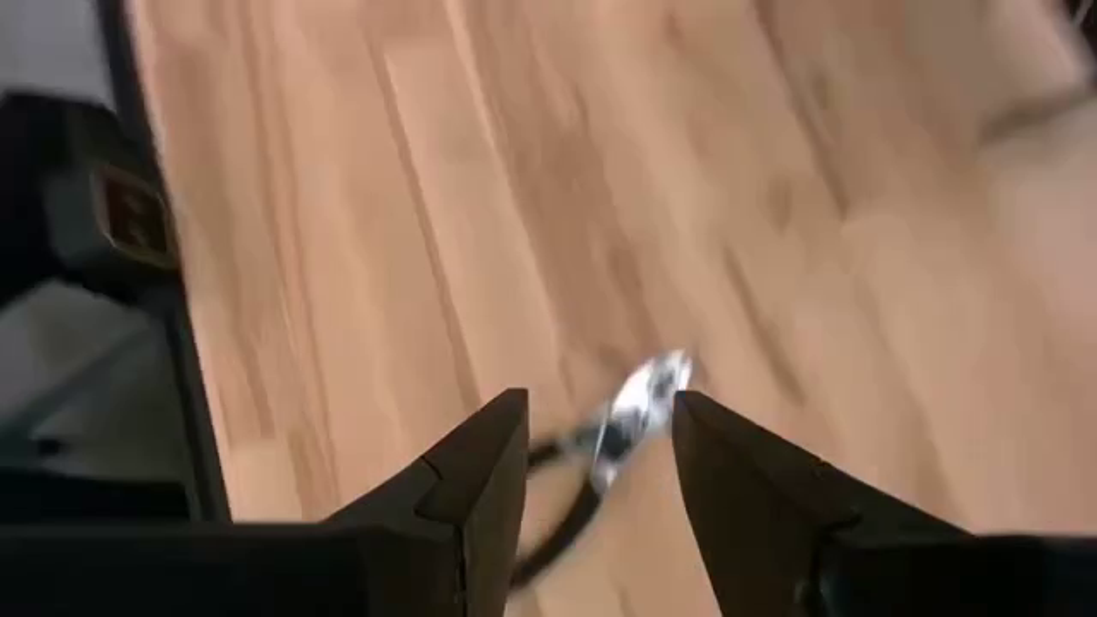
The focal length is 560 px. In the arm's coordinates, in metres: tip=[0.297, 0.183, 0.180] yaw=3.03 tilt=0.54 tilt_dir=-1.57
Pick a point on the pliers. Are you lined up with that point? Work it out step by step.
Pliers: at (609, 448)
Spot straight below the gripper: (595, 406)
Offset right in the image ~ 0.006 m
Offset up in the image ~ -0.020 m
Image right, in the arm's axes = (cos(yaw), sin(yaw)) = (cos(3.03), sin(3.03)) = (-0.994, 0.111)
Image up, in the arm's axes = (-sin(yaw), cos(yaw)) = (-0.111, -0.994)
Move = offset right * image right + offset up * image up = 0.006 * (-0.994, 0.111) + (-0.020) * (-0.111, -0.994) = (-0.004, 0.021) m
Goal = tip + move = (0.297, 0.183) + (-0.004, 0.021) = (0.293, 0.204) m
Length of the move = sqrt((-0.004)**2 + 0.021**2) = 0.021 m
Lined up (within 0.02 m)? 0.021 >= 0.02, so no
